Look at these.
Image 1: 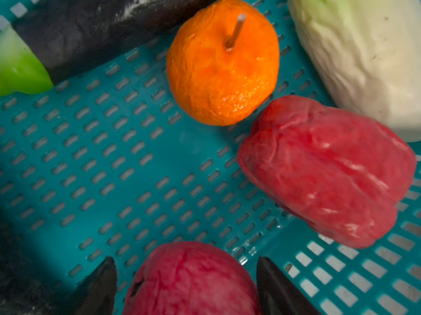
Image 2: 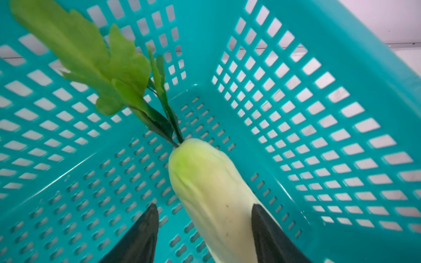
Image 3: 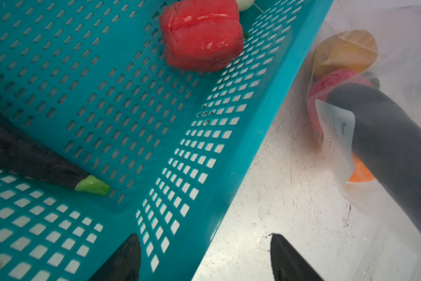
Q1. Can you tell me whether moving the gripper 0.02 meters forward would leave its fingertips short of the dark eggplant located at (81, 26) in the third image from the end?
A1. Yes

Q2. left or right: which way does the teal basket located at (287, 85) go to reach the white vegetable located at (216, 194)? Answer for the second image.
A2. Left

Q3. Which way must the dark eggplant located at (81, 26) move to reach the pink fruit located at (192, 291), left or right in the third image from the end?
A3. Right

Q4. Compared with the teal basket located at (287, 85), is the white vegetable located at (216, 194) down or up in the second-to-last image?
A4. Down

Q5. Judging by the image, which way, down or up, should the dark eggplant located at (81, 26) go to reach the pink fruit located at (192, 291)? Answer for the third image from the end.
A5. Down

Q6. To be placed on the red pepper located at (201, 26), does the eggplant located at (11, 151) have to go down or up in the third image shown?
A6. Up

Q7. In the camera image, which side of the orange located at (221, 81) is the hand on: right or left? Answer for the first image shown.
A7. Left

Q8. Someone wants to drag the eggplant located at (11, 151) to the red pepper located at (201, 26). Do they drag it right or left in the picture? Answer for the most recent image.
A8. Right

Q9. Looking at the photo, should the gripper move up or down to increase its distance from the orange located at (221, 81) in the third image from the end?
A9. Down

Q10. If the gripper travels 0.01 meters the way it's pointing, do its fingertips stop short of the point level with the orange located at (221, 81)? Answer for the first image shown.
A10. Yes

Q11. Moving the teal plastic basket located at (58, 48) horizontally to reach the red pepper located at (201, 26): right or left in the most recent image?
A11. Right

